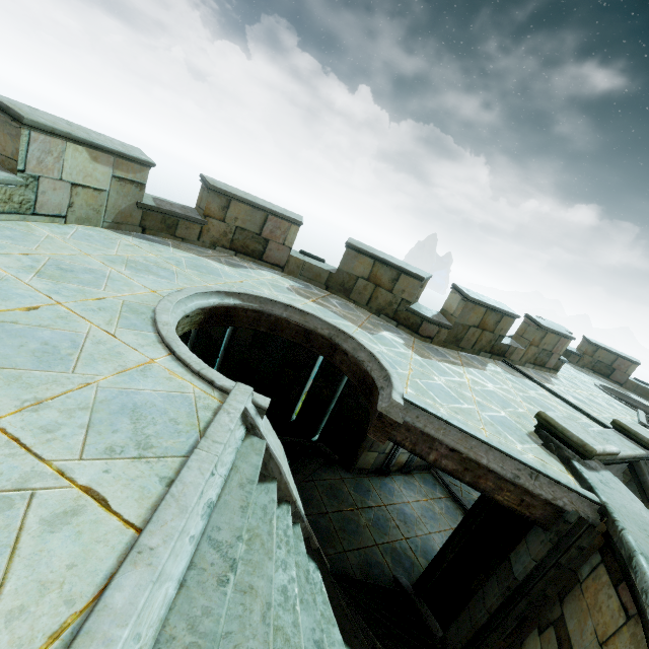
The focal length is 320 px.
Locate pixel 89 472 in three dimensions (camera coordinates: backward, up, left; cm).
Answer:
(-190, -86, 137)

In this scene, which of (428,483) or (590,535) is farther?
(428,483)

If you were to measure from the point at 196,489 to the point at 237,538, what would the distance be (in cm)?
44

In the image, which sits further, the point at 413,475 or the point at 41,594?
the point at 413,475

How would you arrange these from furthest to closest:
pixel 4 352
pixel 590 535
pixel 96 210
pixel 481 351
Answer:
1. pixel 481 351
2. pixel 96 210
3. pixel 590 535
4. pixel 4 352

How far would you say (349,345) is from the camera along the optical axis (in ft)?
19.7

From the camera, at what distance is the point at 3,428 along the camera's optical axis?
75.8 inches

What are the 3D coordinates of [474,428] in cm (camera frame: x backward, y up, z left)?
(-463, -148, -214)

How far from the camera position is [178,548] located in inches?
69.7

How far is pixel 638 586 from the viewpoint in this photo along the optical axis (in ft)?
9.70

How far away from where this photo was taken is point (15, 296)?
123 inches

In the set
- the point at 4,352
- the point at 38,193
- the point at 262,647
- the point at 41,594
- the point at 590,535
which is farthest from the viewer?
the point at 38,193

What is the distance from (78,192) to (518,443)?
26.4ft

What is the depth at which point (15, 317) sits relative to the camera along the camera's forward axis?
9.34ft

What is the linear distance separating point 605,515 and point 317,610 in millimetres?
3526

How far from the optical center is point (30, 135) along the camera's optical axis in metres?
4.45

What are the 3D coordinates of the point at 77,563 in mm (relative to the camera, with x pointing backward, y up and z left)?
(-1500, -1104, 1141)

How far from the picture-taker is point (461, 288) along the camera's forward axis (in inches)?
322

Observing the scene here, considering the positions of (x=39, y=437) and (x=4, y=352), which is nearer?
(x=39, y=437)

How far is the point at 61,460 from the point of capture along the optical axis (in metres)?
1.89

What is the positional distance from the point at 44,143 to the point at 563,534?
8647 mm

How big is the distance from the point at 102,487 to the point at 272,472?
145 centimetres

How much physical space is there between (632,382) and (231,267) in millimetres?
19868
